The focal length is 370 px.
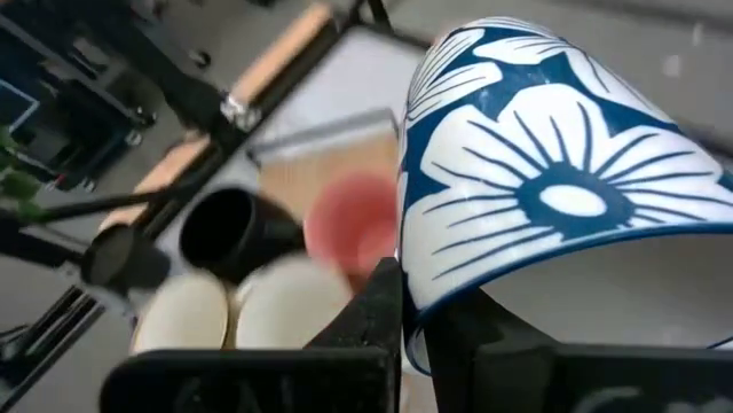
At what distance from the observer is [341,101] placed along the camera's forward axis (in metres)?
0.731

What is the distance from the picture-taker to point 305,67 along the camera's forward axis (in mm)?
812

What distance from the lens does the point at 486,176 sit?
0.085 meters

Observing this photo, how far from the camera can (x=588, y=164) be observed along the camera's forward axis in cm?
7.8

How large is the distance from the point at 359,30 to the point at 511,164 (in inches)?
32.22

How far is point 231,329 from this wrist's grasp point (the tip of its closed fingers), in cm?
21.4

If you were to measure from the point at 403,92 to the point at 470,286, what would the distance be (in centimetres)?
64.8

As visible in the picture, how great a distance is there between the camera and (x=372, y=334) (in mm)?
62

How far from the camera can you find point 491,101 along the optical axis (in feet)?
0.322

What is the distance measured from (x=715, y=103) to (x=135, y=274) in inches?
70.16

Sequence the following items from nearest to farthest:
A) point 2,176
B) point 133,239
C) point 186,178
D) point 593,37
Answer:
point 2,176, point 133,239, point 186,178, point 593,37

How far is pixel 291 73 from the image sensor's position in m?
0.822

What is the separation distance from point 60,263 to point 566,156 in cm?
83.2

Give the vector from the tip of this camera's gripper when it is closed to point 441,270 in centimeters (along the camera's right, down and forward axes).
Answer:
(0.5, -0.5, -2.9)

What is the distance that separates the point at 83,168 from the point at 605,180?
330.1 centimetres

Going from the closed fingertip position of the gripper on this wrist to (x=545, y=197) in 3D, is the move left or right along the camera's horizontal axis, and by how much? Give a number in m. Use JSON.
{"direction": "right", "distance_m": 0.026}

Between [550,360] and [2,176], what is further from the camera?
[2,176]

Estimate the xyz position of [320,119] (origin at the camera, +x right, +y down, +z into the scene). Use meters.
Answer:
(-0.095, -0.177, 0.732)

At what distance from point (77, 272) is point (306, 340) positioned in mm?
639

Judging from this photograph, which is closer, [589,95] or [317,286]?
[589,95]

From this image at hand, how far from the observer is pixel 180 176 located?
2.645 ft

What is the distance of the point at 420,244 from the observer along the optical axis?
3.51 inches

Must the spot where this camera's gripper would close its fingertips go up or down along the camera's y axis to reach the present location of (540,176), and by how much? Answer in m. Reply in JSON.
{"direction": "up", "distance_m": 0.026}

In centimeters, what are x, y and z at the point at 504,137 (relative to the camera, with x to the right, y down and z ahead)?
(3.3, -1.8, 8.9)

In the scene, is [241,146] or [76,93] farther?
[76,93]

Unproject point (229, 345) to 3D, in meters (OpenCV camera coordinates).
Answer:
(-0.101, 0.099, 0.269)

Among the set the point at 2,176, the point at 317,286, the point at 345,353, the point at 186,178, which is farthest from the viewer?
the point at 186,178
